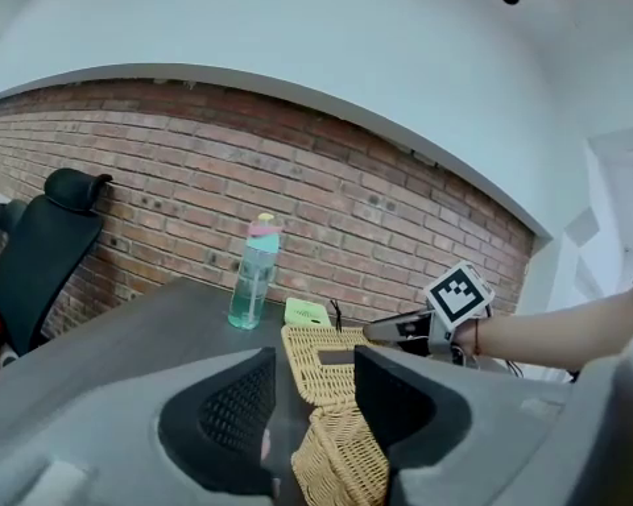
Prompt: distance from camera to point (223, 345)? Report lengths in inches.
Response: 14.1 inches

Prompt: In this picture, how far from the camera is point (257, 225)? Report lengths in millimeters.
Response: 429 millimeters

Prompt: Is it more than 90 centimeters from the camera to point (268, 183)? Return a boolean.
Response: False

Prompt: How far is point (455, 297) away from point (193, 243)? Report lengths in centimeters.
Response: 72.5 centimeters

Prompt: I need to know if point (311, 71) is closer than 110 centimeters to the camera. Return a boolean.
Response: True

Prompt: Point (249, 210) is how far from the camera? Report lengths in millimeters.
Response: 636 millimeters

